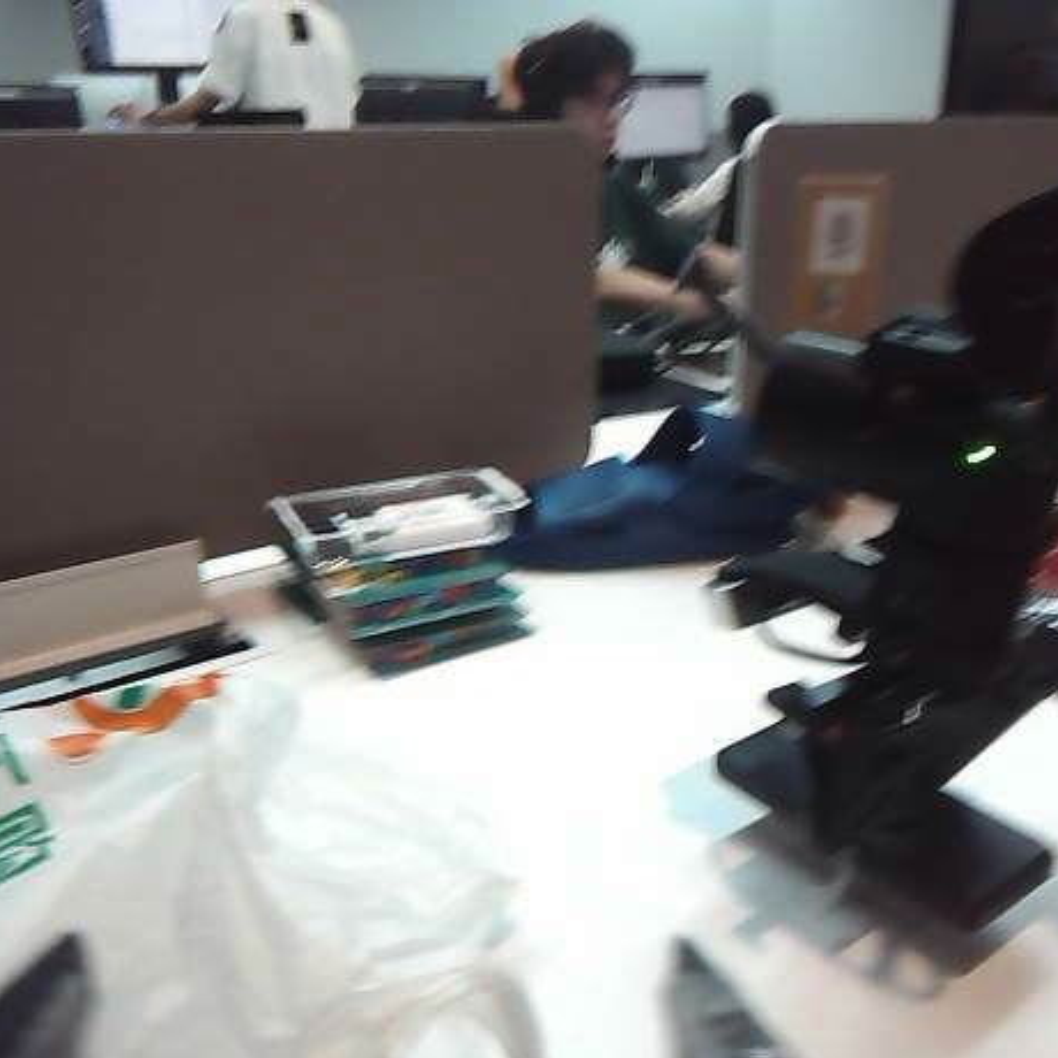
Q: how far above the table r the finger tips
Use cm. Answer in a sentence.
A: The tips are 26 centimetres up.
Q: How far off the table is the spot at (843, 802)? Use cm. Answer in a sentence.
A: It's 7 centimetres up.
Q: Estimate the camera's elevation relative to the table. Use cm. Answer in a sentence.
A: The camera is at 34 centimetres.
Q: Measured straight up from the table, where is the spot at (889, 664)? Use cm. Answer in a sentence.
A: Its height is 13 centimetres.
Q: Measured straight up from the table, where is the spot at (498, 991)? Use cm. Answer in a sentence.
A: It's 12 centimetres up.
